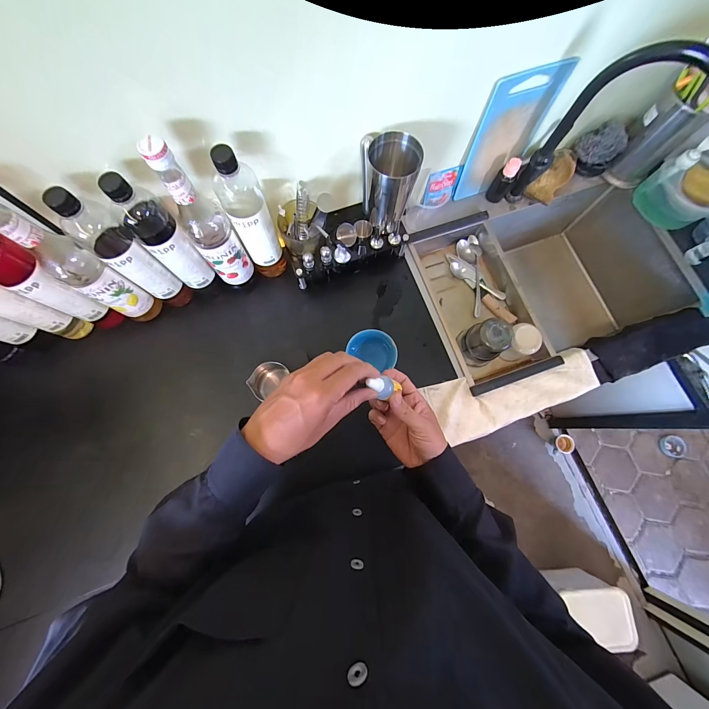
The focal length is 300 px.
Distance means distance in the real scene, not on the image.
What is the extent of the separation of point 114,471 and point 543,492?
5.866 feet

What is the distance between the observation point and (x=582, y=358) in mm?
625

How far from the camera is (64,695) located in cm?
19.1

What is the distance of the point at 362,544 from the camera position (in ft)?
0.980

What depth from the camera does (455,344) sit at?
637 millimetres

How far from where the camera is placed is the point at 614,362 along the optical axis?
637 millimetres

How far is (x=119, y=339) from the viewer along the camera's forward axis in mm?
618

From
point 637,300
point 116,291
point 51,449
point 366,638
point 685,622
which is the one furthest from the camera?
point 685,622

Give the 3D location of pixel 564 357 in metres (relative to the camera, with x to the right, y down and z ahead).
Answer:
(0.441, 0.006, 0.631)

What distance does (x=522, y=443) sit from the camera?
154.4cm

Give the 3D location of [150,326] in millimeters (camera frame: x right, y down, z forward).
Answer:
(-429, -59, 632)

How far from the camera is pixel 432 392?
1.989 ft

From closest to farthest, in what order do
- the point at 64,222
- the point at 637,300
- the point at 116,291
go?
the point at 64,222 → the point at 116,291 → the point at 637,300

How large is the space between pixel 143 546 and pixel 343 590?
218 mm

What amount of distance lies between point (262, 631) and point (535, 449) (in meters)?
1.679

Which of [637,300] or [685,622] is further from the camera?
[685,622]

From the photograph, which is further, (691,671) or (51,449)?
(691,671)

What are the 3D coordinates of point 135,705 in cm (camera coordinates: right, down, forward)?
(-12.7, 20.3, 17.3)

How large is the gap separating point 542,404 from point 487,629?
0.486 metres

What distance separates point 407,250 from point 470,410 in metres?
0.369

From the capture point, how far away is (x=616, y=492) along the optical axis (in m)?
1.602

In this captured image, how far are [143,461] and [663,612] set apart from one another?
7.019 ft

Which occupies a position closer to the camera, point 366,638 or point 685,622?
point 366,638
